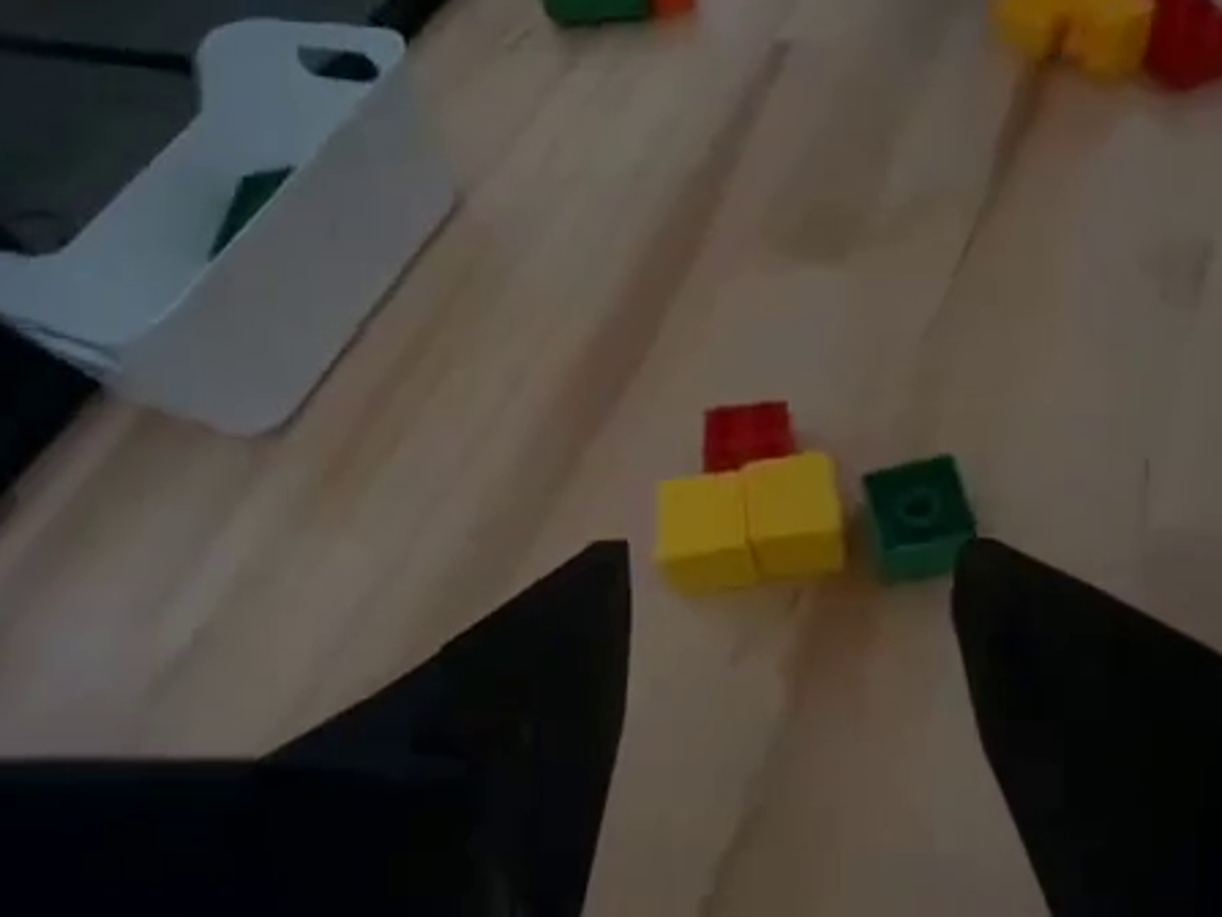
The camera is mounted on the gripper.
> Does the green block at <917, 506> appear somewhere other than left of the photo's centre?
yes
> Which way should the green block at <917, 506> slide to get closer to the centre of the photo, right or left?
left
